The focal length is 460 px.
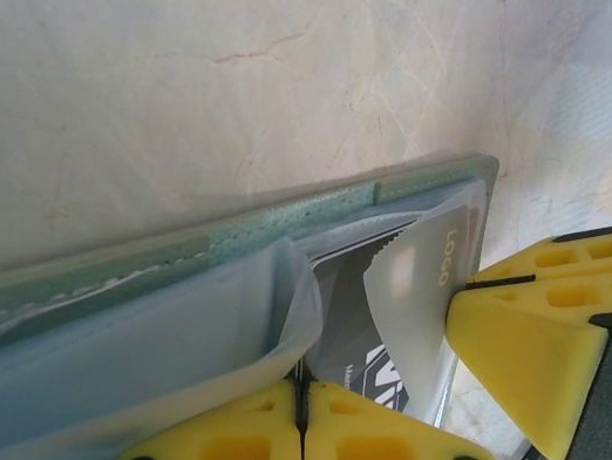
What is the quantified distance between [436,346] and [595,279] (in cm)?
4.4

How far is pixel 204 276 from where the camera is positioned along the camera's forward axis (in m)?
0.071

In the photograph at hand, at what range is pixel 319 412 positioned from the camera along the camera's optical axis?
0.247 feet

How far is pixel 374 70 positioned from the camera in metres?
0.087

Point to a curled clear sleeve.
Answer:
(178, 338)

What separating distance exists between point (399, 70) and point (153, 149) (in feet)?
0.180

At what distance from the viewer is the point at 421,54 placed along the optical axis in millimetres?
97

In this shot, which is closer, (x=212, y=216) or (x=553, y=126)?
(x=212, y=216)

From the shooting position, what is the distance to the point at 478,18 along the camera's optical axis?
0.355 ft

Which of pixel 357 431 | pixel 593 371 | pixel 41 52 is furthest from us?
pixel 593 371

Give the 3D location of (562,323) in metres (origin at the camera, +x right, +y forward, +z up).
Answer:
(0.053, 0.095, -0.019)

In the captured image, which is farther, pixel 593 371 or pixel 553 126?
pixel 553 126

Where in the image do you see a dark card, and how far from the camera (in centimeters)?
(369,325), 10.4 centimeters

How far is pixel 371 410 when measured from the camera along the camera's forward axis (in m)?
0.076

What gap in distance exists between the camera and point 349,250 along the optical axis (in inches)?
3.61

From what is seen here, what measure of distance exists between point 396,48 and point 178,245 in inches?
2.25

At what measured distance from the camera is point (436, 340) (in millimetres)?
130

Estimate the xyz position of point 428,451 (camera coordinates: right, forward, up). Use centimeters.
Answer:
(1.7, 6.4, -3.1)

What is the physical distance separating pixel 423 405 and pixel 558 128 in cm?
11.7
